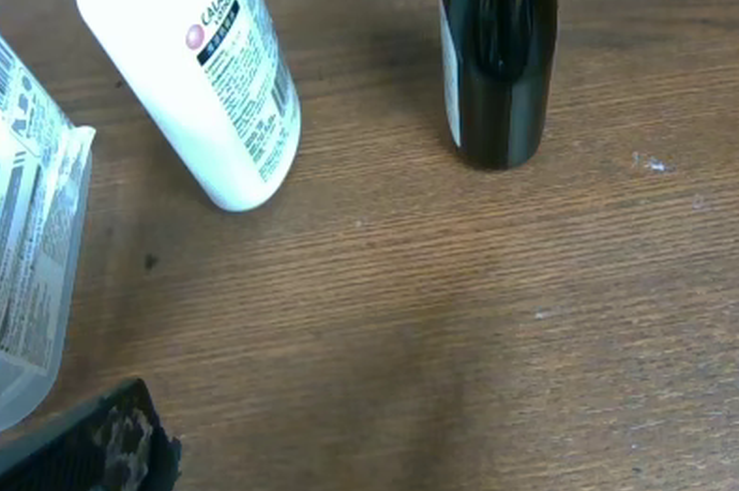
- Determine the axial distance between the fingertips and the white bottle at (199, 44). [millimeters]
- 86 millimeters ahead.
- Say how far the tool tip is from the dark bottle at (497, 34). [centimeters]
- I estimate 11.0 centimeters.
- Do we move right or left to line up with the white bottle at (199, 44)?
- Left for the white bottle at (199, 44).
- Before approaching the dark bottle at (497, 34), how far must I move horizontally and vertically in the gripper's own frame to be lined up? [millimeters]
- Move the gripper 14 millimeters right and 40 millimeters up.
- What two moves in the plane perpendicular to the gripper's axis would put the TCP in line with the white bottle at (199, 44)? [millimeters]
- Shift 64 millimeters left and 41 millimeters up.
